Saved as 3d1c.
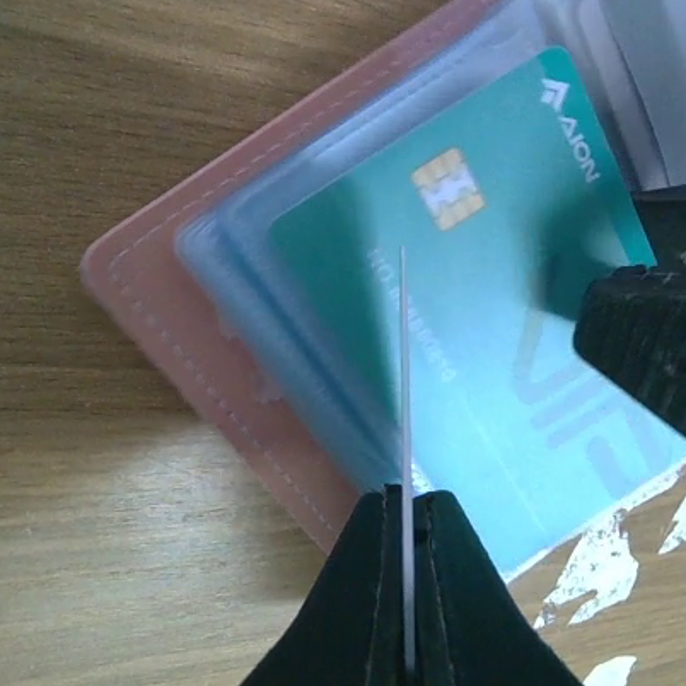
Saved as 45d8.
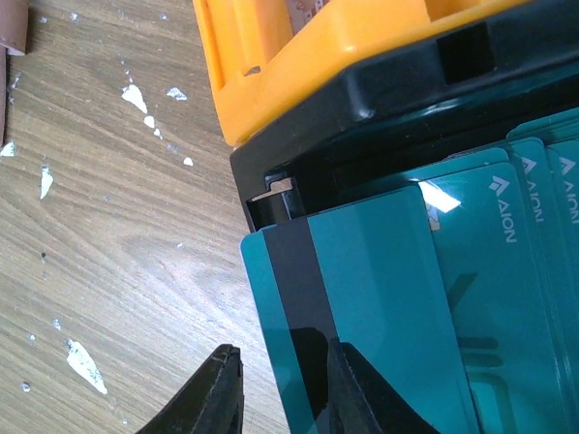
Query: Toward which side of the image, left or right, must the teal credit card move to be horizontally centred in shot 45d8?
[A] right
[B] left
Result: [B]
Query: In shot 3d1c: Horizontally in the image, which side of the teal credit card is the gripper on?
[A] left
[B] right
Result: [A]
